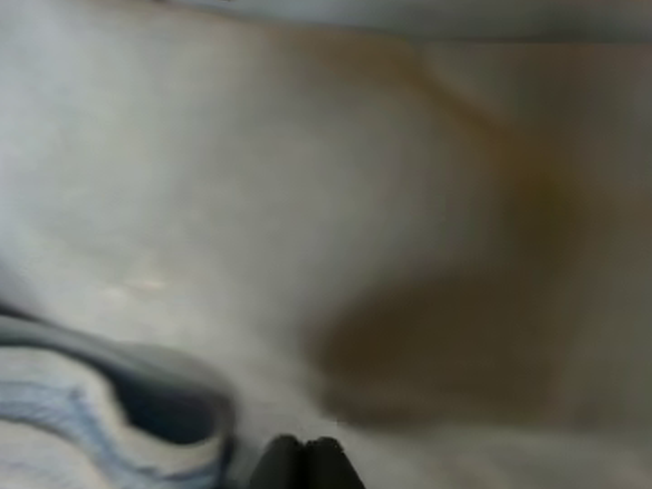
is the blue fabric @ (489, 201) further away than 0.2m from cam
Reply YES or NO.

NO

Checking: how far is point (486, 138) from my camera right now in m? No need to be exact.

around 0.10m

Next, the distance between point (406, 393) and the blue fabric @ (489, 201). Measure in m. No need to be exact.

around 0.04m

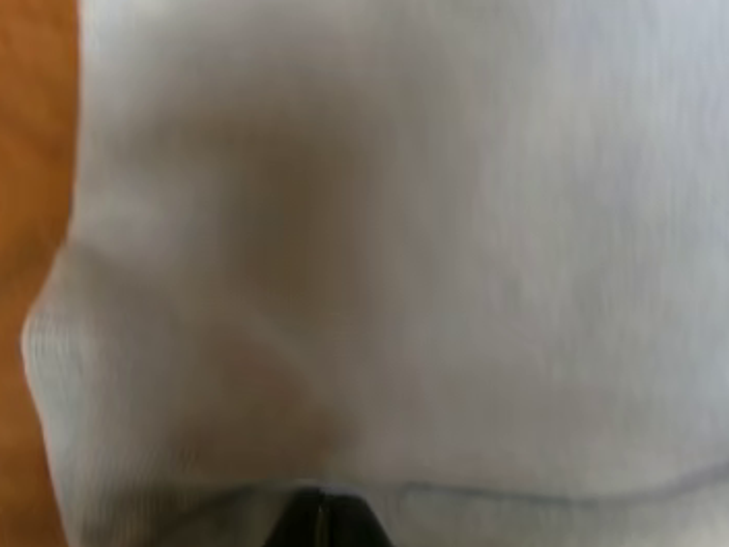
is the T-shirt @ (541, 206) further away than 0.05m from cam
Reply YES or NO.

YES

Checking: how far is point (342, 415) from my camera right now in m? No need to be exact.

around 0.10m

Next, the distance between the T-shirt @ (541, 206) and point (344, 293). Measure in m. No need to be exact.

around 0.03m

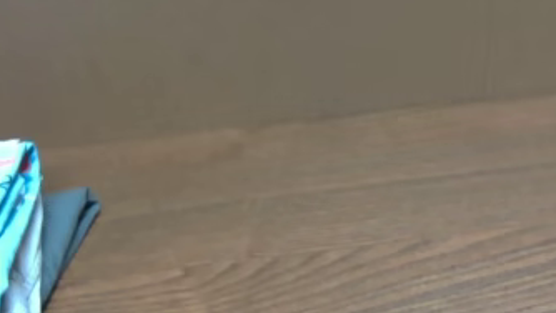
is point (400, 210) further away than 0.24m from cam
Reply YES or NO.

YES

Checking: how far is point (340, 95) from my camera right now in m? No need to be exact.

around 0.61m

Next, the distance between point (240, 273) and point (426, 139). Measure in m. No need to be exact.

around 0.26m

